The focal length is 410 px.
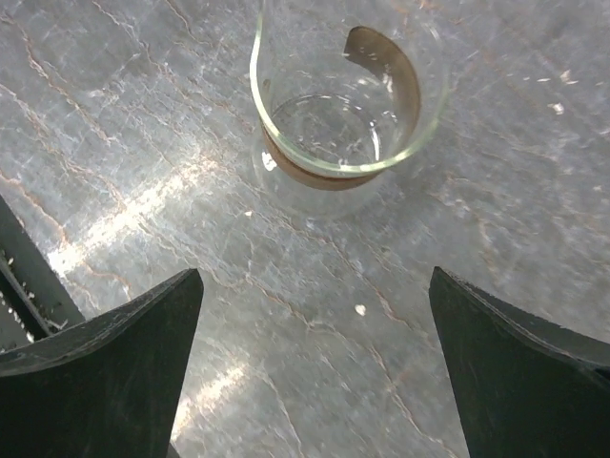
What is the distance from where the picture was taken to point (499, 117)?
28.7cm

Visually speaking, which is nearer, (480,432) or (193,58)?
(480,432)

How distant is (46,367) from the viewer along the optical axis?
69 millimetres

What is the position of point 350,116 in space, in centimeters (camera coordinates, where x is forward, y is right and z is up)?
(28.2, 3.1, 7.7)

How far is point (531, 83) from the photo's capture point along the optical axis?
11.39 inches

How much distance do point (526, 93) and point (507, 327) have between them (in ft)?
0.852

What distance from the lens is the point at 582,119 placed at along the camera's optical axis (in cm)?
29.0

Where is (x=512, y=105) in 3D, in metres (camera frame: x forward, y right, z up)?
(0.288, 0.149, 0.089)

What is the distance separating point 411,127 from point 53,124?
0.232 m

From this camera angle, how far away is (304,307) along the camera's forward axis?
27.5 cm

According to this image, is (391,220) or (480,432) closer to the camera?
(480,432)

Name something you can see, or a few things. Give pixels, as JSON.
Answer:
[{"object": "glass cup", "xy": [337, 124]}]

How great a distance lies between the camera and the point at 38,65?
27.4 cm

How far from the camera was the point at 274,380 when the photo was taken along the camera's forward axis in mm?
272

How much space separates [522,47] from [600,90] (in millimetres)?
67

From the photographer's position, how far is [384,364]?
27.6 cm

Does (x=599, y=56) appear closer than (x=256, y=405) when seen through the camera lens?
No

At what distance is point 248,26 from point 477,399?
10.52 inches
